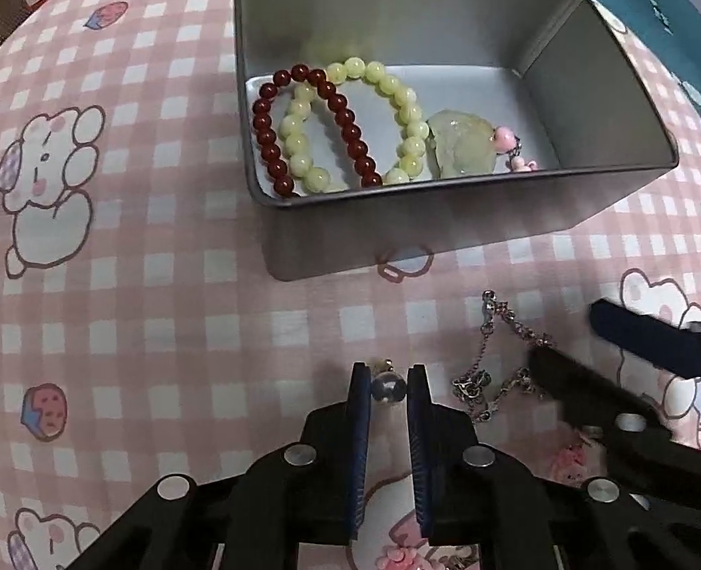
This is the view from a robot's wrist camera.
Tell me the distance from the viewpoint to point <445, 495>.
About 72 millimetres.
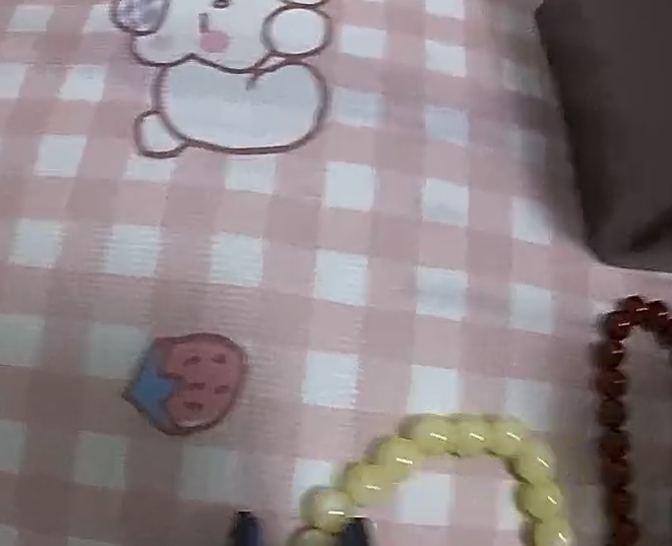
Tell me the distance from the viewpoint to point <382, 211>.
About 149 millimetres.
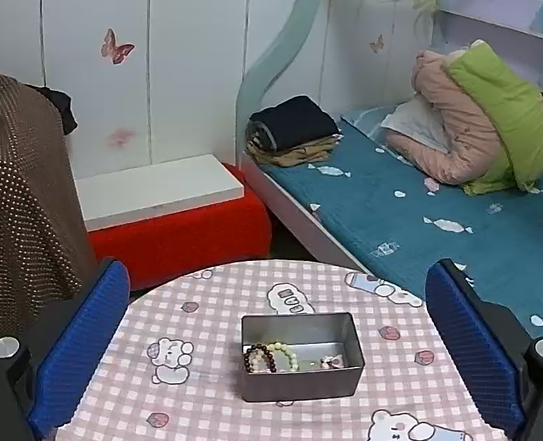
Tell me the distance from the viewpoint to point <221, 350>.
About 558 millimetres.
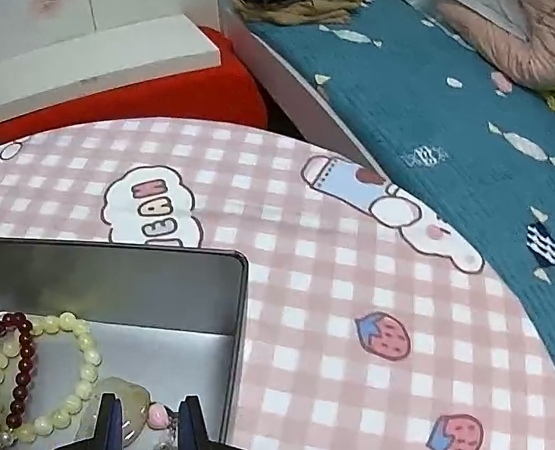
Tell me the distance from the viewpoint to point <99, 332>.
About 227 millimetres.
